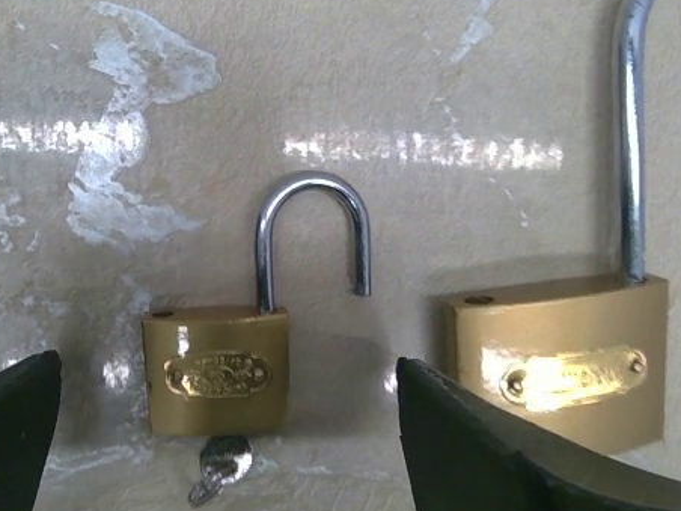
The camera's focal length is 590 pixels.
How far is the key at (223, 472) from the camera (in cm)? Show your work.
Real span ≈ 1.2 cm
Opposite edges: (199, 466), (241, 478)
Apparent span = √((241 − 199)² + (478 − 466)²) = 44 px
Distance from the camera = focal length × real span ÷ apparent span = 590 × 1.2 ÷ 44 = 16.1 cm
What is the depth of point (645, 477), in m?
0.077
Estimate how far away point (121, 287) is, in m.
0.153
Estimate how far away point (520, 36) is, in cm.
14.5
